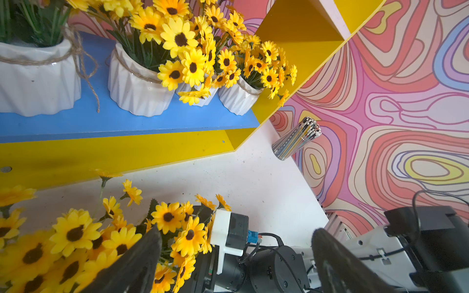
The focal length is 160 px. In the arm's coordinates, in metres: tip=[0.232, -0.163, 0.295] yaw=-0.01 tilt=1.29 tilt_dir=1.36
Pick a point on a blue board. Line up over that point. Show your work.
Blue board: pixel (77, 122)
Going straight down, the gripper lands at: (135, 282)
Gap right in the picture ≈ -0.146 m
Gap up in the picture ≈ 0.130 m
Picture right, in the arm's axes = (cos(yaw), sin(yaw)) = (cos(-0.01), sin(-0.01)) = (1.000, -0.010)
Picture up, in the arm's axes = (-sin(yaw), cos(yaw)) = (0.010, 1.000)
Move = gap right × picture right + gap up × picture up = -0.146 × (1.000, -0.010) + 0.130 × (0.010, 1.000) = (-0.145, 0.131) m
Goal = tip + move = (0.232, -0.163) + (-0.145, 0.131) = (0.087, -0.032) m
Distance to move = √((-0.145)² + 0.131²) = 0.195 m
Lined up before moving (within 0.02 m)? 0.195 ≥ 0.02, so no
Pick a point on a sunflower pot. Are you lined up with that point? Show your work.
Sunflower pot: pixel (142, 97)
Going straight down, the gripper lands at: (135, 282)
Gap right in the picture ≈ -0.096 m (as if seen from straight overhead; perspective puts the point's pixel right of the landing spot)
Gap up in the picture ≈ 0.177 m
Picture right, in the arm's axes = (cos(yaw), sin(yaw)) = (cos(-0.01), sin(-0.01)) = (1.000, -0.010)
Picture up, in the arm's axes = (-sin(yaw), cos(yaw)) = (0.010, 1.000)
Move = gap right × picture right + gap up × picture up = -0.096 × (1.000, -0.010) + 0.177 × (0.010, 1.000) = (-0.094, 0.178) m
Goal = tip + move = (0.232, -0.163) + (-0.094, 0.178) = (0.138, 0.015) m
Distance to move = √((-0.094)² + 0.178²) = 0.201 m
Lined up (within 0.02 m)? 0.201 ≥ 0.02, so no
